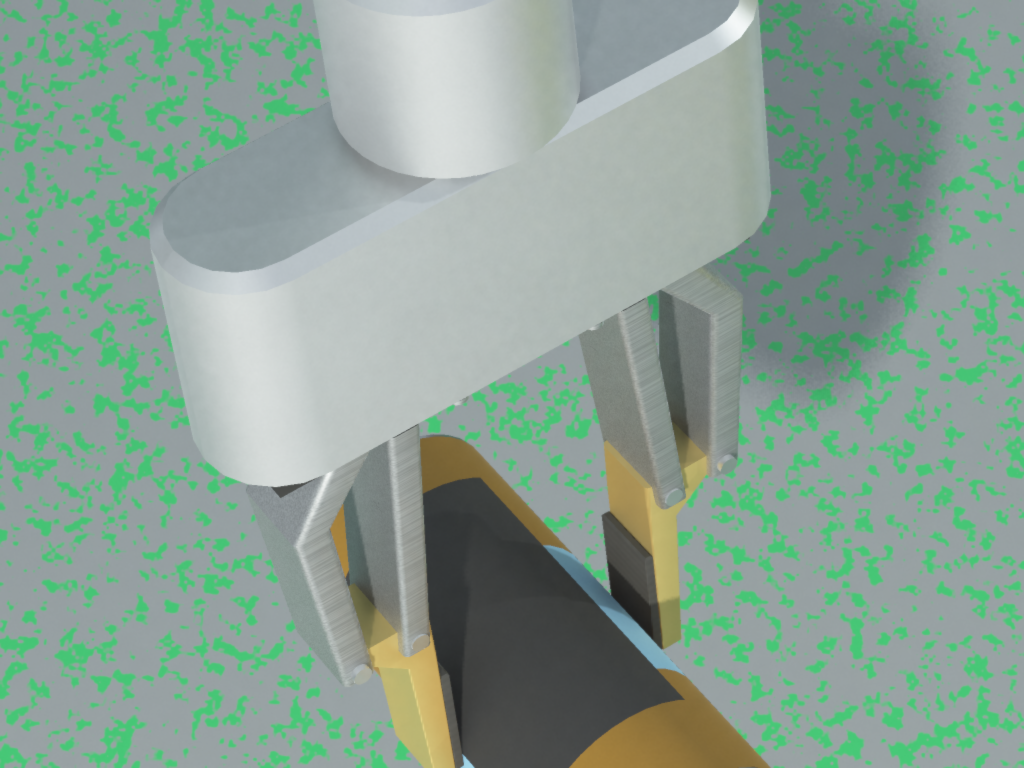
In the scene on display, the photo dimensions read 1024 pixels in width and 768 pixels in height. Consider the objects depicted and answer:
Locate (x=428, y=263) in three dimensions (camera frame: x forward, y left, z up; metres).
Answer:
(0.829, 0.017, 0.024)

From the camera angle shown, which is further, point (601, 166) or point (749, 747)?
point (749, 747)

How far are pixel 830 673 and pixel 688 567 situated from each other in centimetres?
4.8

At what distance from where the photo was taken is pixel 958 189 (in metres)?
1.19

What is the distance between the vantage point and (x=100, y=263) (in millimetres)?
1173

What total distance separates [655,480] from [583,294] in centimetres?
8.0

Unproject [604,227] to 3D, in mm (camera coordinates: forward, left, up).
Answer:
(854, -19, 32)

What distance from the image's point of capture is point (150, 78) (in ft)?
3.94

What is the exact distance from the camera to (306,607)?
89.9 centimetres

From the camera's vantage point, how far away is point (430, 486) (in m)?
0.98

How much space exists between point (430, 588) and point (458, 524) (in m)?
0.02

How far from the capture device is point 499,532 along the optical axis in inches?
38.28

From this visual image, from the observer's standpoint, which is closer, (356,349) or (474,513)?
(356,349)

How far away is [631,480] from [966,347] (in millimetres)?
246

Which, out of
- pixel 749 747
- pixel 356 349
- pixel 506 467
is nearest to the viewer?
pixel 356 349

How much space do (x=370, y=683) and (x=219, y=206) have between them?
0.32 m

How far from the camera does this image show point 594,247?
85.6cm

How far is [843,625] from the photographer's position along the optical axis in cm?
112.5

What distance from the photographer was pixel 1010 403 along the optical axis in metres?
1.16

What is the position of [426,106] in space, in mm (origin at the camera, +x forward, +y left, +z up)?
(802, 16, 53)

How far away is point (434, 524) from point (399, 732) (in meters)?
0.05

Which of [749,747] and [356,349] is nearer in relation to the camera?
[356,349]

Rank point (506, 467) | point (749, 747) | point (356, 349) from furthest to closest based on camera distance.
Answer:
1. point (506, 467)
2. point (749, 747)
3. point (356, 349)
